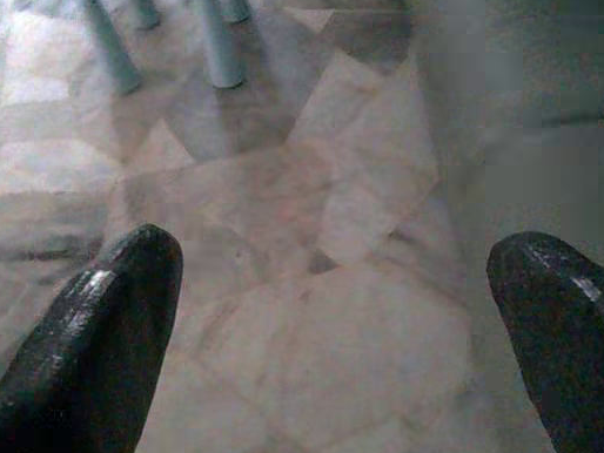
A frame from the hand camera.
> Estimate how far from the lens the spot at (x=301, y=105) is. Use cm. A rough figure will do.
111 cm
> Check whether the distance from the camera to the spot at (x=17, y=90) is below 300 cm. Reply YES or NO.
YES
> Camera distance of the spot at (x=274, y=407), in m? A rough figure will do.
0.78 m
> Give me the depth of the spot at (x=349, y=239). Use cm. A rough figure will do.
92 cm
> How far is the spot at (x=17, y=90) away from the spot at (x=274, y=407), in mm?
1032 mm
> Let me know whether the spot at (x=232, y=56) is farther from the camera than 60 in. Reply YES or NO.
NO
